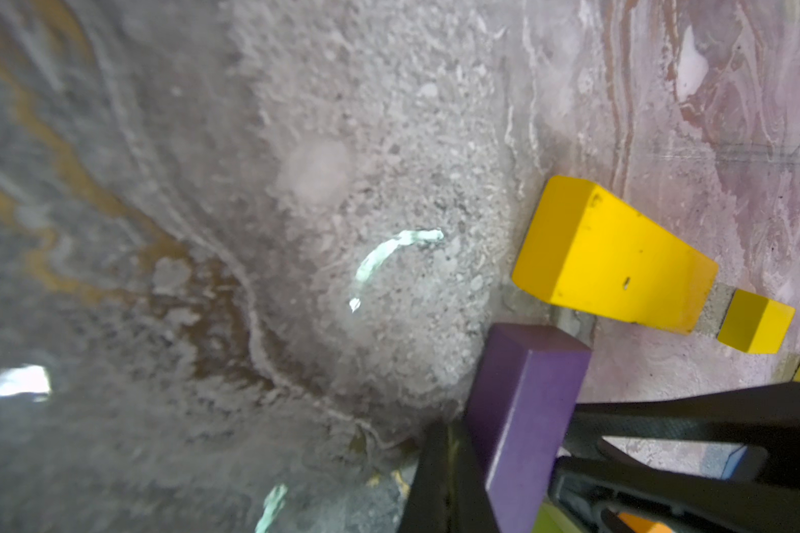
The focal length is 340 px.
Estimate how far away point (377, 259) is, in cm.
7.4
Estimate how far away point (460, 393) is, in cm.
9.7
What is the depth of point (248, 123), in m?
0.056
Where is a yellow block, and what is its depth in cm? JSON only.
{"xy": [602, 263], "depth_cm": 9.1}
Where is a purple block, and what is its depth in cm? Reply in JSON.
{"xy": [534, 361], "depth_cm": 8.7}
